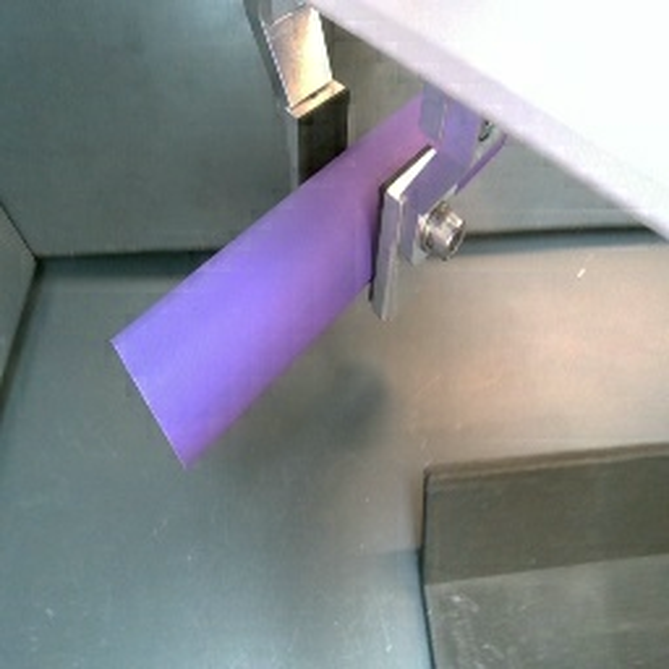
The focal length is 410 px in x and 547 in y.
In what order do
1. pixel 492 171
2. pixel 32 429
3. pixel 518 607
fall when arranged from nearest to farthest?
pixel 518 607 → pixel 32 429 → pixel 492 171

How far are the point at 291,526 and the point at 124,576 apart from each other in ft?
0.25

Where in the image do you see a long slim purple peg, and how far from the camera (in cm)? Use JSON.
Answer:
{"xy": [262, 309], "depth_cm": 12.1}

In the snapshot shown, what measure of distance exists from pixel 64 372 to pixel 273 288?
16.0 centimetres

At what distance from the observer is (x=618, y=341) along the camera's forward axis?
0.24 meters

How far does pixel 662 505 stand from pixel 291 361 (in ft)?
0.57

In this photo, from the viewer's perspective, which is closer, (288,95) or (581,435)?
(288,95)

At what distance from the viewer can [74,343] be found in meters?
0.23

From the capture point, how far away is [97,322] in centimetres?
23.2

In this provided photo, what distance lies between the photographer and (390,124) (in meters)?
0.15

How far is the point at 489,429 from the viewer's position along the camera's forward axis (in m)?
0.21

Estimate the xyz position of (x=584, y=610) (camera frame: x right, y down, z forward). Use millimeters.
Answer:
(111, 88, 175)

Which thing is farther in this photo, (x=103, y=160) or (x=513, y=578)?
(x=103, y=160)

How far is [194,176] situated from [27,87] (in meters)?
0.10

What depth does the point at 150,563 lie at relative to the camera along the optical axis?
18.3 centimetres

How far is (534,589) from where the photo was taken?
0.18m

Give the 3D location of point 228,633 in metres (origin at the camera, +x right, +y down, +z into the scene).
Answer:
(-0.042, 0.095, 0.173)

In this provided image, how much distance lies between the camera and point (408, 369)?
0.749 ft
